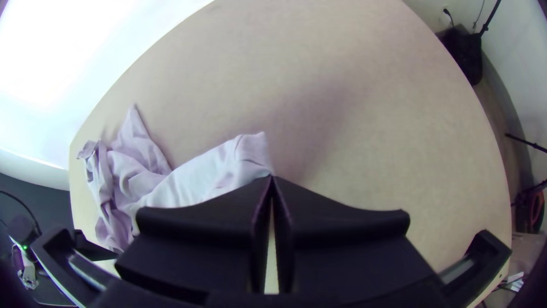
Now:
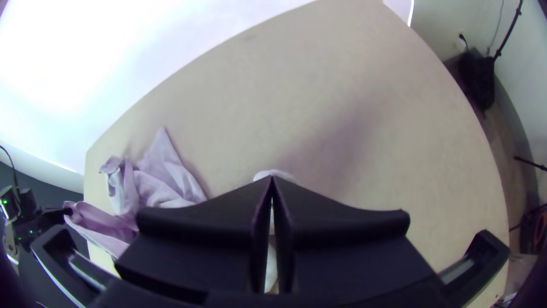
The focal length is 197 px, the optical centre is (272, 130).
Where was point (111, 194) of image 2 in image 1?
[89, 180]
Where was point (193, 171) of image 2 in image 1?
[159, 142]
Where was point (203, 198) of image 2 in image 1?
[167, 168]
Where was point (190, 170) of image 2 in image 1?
[155, 141]
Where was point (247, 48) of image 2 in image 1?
[213, 17]
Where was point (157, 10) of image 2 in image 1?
out of view
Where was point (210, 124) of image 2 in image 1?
[175, 93]
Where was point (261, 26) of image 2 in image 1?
out of view
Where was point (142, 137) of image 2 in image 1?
[116, 118]
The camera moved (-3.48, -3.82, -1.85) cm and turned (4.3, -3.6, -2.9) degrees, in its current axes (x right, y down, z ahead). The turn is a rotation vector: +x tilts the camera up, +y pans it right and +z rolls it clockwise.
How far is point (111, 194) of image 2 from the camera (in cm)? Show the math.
In image 1: (89, 180)
Lens distortion: too large to triangulate
Estimated depth ≈ 37.3 cm
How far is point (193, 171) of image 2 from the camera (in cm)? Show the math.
In image 1: (159, 142)
Lens distortion: too large to triangulate
Estimated depth ≈ 32.3 cm
